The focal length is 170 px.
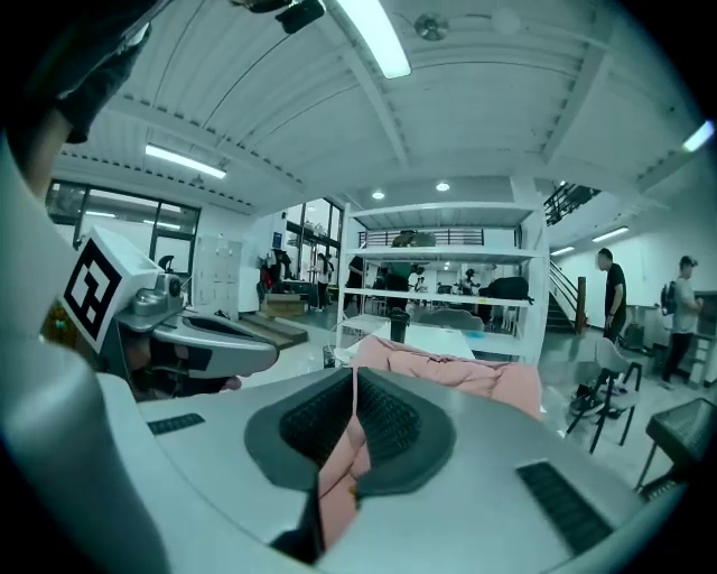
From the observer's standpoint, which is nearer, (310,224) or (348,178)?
(348,178)

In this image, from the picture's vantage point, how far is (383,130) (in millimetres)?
1646

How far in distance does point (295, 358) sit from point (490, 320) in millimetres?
3984

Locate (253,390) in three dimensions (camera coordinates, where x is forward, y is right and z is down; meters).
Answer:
(0.062, -0.047, 0.048)

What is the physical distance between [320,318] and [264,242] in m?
2.644

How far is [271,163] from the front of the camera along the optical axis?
2261 millimetres

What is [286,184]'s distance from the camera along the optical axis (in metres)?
2.674

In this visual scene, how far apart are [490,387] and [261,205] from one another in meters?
4.991

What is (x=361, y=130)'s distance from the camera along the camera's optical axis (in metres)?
1.674

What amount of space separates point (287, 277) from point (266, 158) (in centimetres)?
314.1

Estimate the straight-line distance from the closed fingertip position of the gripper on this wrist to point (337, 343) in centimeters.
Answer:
187.2

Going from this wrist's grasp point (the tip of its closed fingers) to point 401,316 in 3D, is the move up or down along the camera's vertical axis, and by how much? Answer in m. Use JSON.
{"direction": "down", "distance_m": 0.101}

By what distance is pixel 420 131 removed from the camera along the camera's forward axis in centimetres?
157.8

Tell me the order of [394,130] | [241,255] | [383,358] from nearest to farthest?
1. [383,358]
2. [394,130]
3. [241,255]

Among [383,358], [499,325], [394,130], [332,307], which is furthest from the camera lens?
[332,307]

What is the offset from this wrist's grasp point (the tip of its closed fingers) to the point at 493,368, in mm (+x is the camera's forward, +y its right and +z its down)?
(334, 455, 224)

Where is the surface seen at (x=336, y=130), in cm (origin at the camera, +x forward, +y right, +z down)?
(168.4, -26.4, -191.8)

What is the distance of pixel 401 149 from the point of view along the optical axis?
1792 mm

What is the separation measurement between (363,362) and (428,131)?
247.8 cm

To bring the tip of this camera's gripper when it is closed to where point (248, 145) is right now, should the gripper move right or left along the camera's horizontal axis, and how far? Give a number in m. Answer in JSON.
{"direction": "left", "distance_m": 1.559}

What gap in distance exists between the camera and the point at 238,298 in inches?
134.80

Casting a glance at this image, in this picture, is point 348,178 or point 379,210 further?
point 348,178

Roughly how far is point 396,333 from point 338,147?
2.513m

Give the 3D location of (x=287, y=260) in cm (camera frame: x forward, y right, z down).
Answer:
(470.2, -204.3, -69.2)

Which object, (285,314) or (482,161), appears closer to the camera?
(482,161)

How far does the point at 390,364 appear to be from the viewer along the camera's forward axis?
606 mm

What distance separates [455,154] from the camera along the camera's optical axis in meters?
1.801
